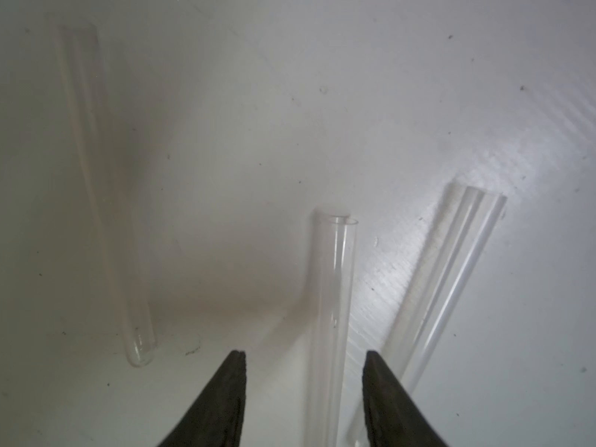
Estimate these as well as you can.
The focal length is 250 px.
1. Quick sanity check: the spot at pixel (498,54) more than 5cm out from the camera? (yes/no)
yes
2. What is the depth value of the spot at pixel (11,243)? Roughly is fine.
13cm
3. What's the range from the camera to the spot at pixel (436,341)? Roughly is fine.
13cm
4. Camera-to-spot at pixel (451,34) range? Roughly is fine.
10cm
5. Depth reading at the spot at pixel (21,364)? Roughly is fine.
15cm
